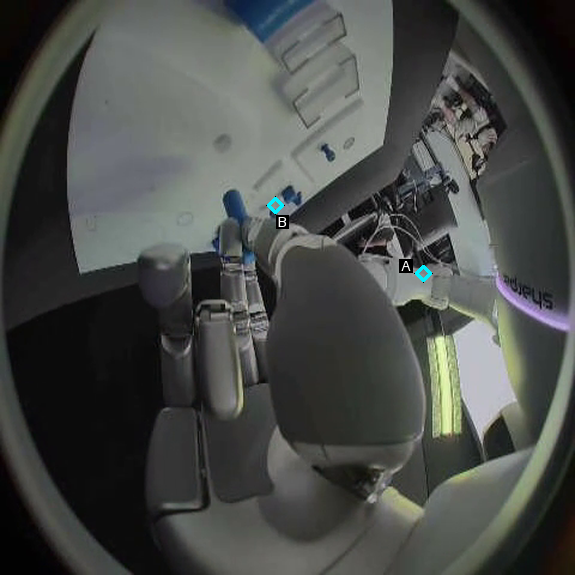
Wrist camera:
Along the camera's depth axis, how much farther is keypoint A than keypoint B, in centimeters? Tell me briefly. About 7.8 cm.
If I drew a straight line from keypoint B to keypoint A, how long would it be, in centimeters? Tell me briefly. About 44.2 cm.
